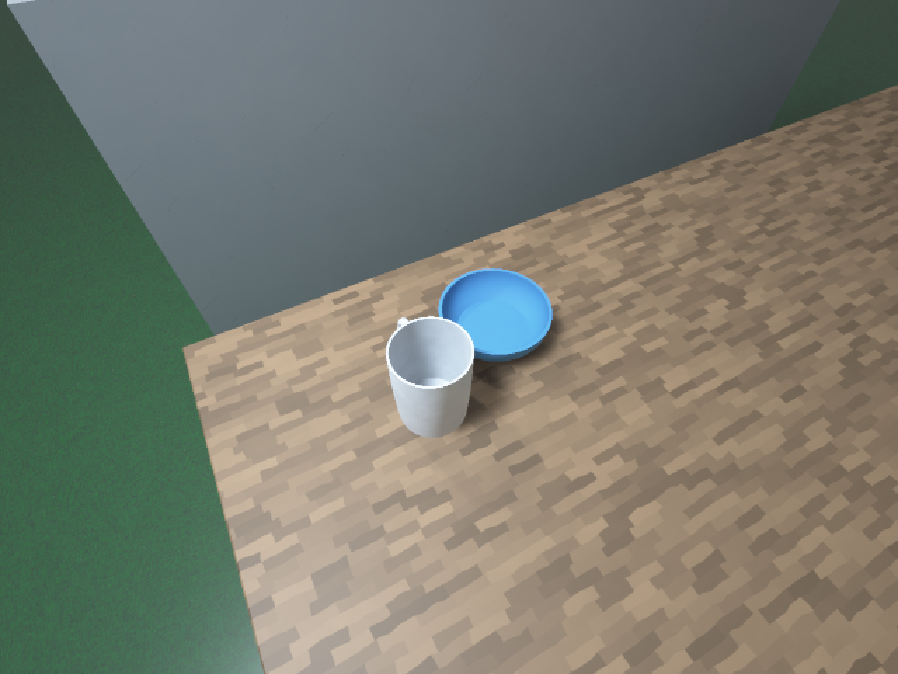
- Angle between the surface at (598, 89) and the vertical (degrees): 0 degrees
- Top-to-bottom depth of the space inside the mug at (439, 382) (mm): 111 mm
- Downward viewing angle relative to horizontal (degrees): 52 degrees
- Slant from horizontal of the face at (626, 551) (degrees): 0 degrees
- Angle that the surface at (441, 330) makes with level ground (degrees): 90 degrees
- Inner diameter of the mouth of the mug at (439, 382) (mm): 84 mm
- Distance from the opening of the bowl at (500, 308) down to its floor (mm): 38 mm
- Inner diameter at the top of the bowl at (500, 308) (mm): 135 mm
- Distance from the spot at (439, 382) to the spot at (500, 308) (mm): 143 mm
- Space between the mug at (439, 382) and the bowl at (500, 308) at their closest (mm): 25 mm
